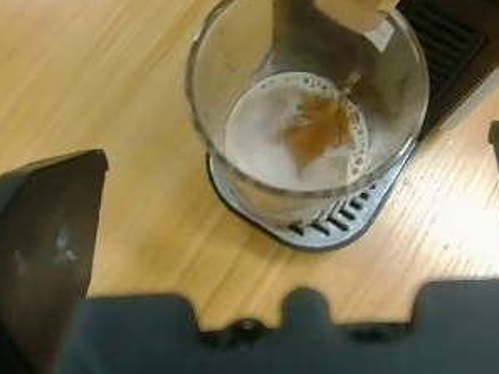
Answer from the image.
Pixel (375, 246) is 0.000 m above the table.
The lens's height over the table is 0.241 m.
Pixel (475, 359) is 0.190 m above the table.
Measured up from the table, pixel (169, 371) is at 0.187 m.
